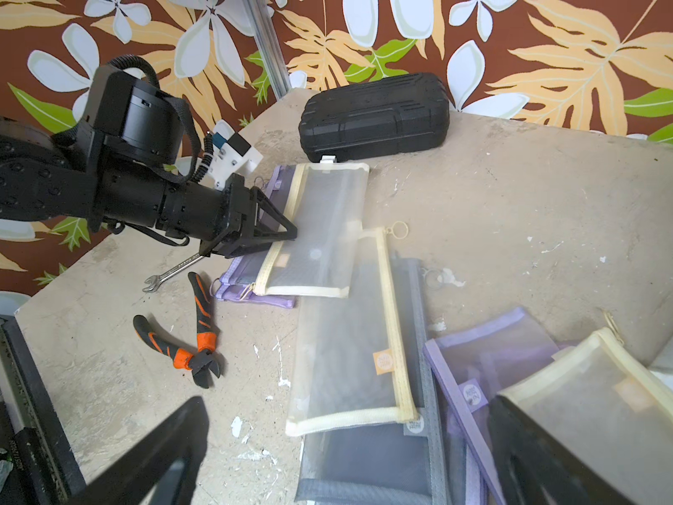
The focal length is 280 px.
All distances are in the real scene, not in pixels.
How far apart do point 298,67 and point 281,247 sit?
532mm

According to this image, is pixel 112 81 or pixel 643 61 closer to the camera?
pixel 112 81

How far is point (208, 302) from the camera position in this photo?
38.2cm

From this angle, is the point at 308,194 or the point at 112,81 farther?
the point at 308,194

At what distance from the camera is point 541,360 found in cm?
24.5

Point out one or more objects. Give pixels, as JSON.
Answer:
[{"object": "purple mesh pouch", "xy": [249, 297]}, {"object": "cream-trimmed translucent mesh pencil pouch", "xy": [325, 227]}]

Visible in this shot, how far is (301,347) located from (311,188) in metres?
0.230

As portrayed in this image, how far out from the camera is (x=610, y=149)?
1.271ft

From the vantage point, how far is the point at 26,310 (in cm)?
46.6

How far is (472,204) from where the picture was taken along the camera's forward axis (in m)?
0.385

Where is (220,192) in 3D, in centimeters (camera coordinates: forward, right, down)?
(32.5, -13.0, -6.3)

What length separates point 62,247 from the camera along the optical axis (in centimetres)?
53.5

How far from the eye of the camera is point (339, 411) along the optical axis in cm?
26.1

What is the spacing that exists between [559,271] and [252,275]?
36.4 centimetres

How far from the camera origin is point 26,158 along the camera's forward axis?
20.4cm

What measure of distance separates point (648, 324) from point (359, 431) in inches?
11.23

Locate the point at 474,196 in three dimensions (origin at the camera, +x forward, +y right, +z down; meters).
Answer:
(0.392, 0.195, -0.074)

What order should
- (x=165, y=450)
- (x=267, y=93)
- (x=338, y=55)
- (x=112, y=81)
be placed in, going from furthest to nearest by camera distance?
1. (x=267, y=93)
2. (x=338, y=55)
3. (x=112, y=81)
4. (x=165, y=450)
